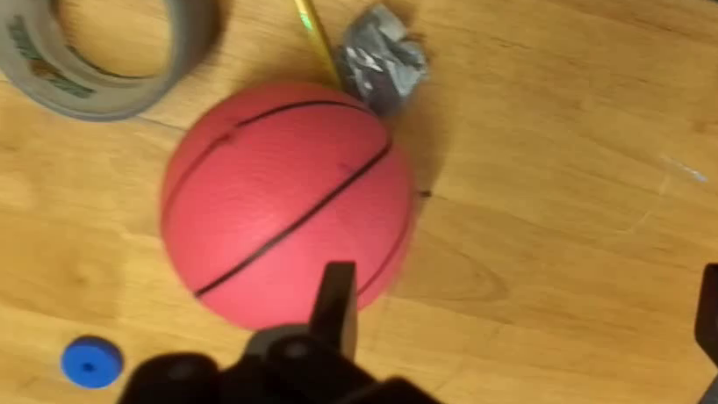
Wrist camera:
- Suppose a toy car drives from the blue disc straight to the photo's right side. Does it have to cross the middle of the photo?
= yes
- Stretching a string straight from the camera to each, which of the blue disc or the ball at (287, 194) needs more string?
= the blue disc
- With fake shallow focus locked on the nearest part of the scene, which of the blue disc or the ball would look crisper?
= the ball
- If you slide a sheet of paper down over the printed photo from its top edge, which of the blue disc or the ball gets hidden first?
= the ball
- Pushing the blue disc rightward: does that bring it nearer the image centre?
= yes
